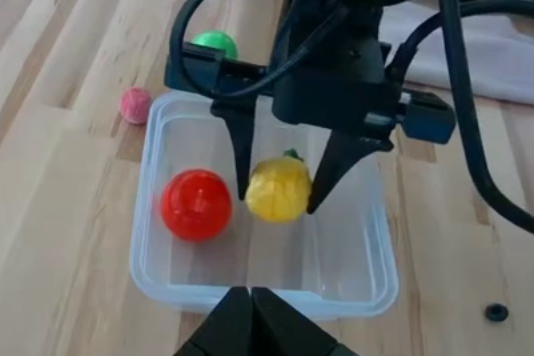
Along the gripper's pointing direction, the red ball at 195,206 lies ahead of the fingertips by 21.8 cm.
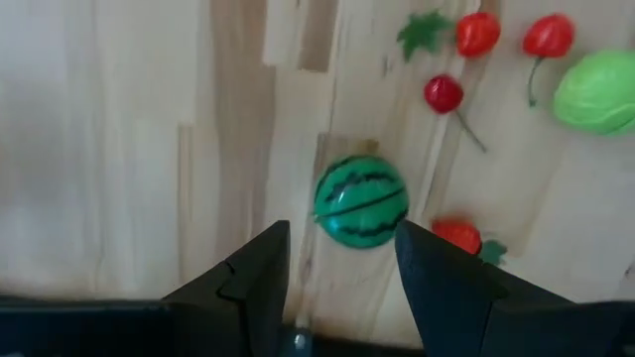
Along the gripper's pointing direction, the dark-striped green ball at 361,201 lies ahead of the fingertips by 8.0 cm.
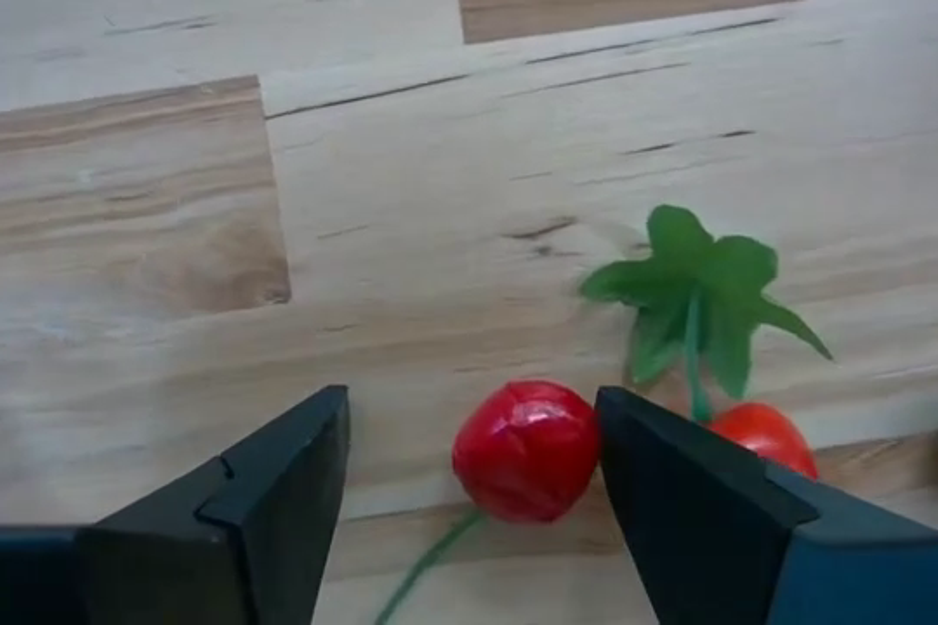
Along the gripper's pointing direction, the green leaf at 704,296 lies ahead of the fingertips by 0.7 cm.
